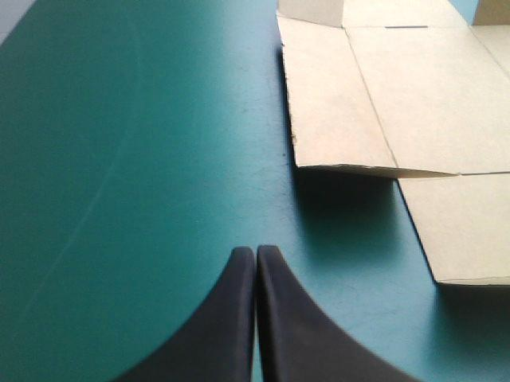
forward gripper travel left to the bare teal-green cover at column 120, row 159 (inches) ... 9.8
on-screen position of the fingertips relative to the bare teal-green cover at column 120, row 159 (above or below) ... below
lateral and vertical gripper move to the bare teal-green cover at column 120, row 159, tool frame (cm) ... 12.2 left; 4.9 down
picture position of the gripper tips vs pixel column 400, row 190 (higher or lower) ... lower
